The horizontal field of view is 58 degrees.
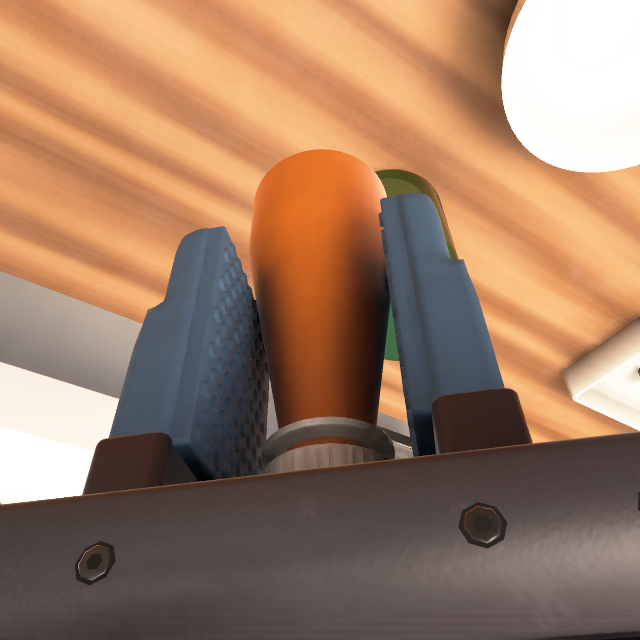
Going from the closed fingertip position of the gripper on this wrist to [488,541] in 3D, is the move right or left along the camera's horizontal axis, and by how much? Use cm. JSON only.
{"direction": "right", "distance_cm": 1.7}

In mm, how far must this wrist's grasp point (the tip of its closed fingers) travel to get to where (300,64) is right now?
200

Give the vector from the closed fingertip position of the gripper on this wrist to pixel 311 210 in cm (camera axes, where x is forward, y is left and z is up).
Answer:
(-0.4, 0.2, 1.5)

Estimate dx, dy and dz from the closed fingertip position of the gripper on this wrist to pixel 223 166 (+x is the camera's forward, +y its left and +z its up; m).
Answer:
(0.199, 0.055, 0.078)

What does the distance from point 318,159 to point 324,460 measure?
78 millimetres

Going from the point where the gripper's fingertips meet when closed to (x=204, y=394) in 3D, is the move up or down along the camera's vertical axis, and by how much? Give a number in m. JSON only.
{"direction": "down", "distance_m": 0.021}

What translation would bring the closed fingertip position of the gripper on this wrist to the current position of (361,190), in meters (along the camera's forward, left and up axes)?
(0.005, -0.010, 0.021)

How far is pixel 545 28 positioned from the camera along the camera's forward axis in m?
0.27

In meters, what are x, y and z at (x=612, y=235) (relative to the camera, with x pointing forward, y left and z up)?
(0.375, -0.189, 0.055)

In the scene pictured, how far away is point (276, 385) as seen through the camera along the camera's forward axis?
11.0 centimetres

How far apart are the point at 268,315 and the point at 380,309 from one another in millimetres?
23

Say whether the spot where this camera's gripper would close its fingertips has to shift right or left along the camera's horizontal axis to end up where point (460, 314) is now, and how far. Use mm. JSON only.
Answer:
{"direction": "right", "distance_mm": 22}

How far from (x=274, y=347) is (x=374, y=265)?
29mm

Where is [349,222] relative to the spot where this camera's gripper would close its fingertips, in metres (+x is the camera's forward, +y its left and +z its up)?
(-0.004, -0.007, 0.012)

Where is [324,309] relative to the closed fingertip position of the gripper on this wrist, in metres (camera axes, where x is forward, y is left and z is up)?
(-0.018, -0.001, -0.007)

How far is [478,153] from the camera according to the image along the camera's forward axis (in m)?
0.33

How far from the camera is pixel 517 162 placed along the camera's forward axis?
335mm

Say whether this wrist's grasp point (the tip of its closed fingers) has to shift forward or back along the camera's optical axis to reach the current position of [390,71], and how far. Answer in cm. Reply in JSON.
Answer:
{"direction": "forward", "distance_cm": 16.4}

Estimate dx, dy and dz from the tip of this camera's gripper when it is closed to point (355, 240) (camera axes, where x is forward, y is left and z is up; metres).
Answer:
(-0.007, -0.008, 0.008)

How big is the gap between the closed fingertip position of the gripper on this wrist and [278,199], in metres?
0.02
